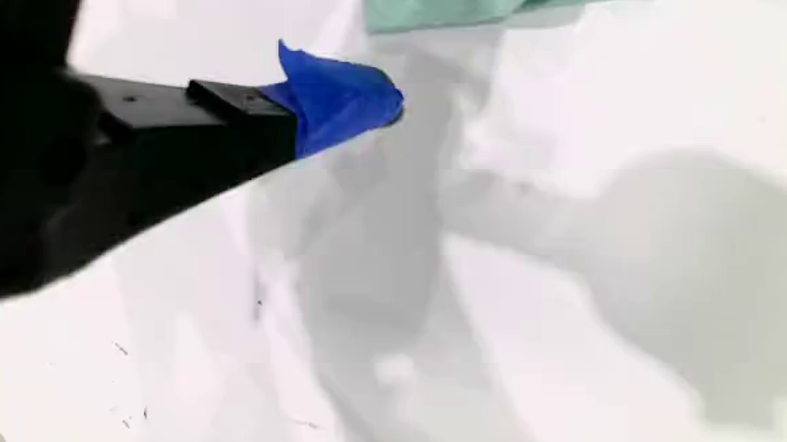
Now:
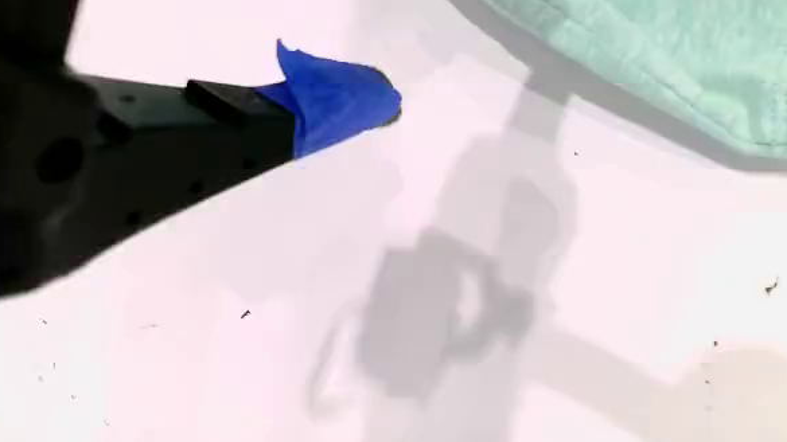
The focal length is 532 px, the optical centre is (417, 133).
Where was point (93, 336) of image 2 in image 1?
[210, 393]
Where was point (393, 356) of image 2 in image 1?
out of view
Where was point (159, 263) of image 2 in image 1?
[314, 319]
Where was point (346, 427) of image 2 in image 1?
out of view
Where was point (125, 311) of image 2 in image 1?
[261, 374]
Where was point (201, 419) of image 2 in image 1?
out of view
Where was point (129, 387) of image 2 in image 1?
out of view
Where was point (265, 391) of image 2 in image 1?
out of view
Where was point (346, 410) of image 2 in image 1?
out of view
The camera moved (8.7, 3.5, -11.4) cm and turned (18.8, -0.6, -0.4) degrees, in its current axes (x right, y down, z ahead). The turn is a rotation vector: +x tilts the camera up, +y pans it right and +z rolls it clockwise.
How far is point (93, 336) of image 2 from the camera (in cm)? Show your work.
In image 1: (210, 393)
Lens distortion: small
Corrected for the turn = (210, 393) rotated by (-18.8, 0.6, 0.4) degrees = (160, 658)
Parallax in y = 658 - 336 = 322 px
Pixels from centre = 658 - 133 = 525 px
Depth = (focal length * move down - pixels from centre * move ahead) / parallax = (532 * 3.5 - 525 * (-11.4)) / 322 = (1862 - (-5985)) / 322 = 7847 / 322 = 24.4 cm
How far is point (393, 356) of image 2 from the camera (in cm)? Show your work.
In image 1: out of view, so can't triangulate
Estimated depth: about 17.4 cm
